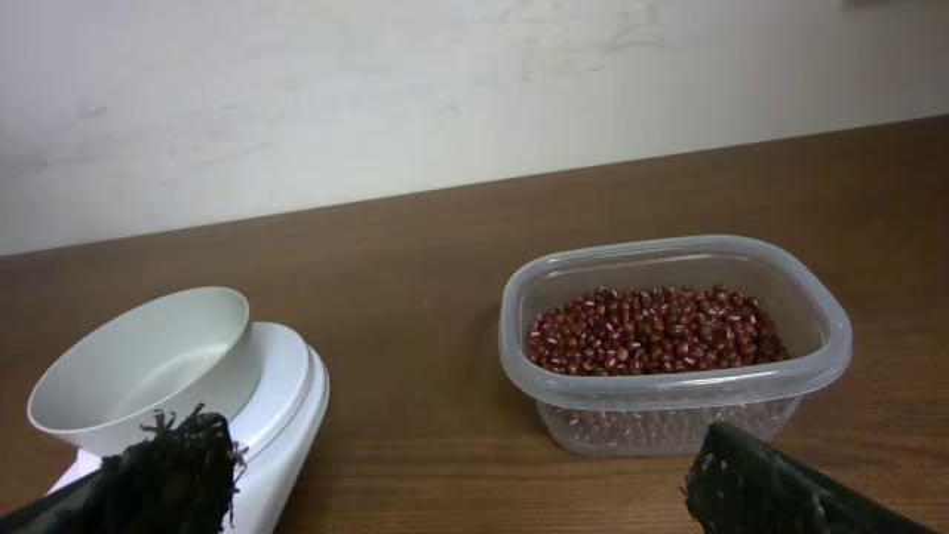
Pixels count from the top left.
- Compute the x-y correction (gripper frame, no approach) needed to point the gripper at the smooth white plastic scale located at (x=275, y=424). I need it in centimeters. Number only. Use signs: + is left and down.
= (+11.4, +12.7)
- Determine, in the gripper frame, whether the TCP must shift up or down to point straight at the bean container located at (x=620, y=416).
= down
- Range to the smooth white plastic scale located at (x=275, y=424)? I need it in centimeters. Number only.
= 27.7
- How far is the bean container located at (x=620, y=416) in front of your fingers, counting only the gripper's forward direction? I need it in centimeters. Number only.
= 10.6
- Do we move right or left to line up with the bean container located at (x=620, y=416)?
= right
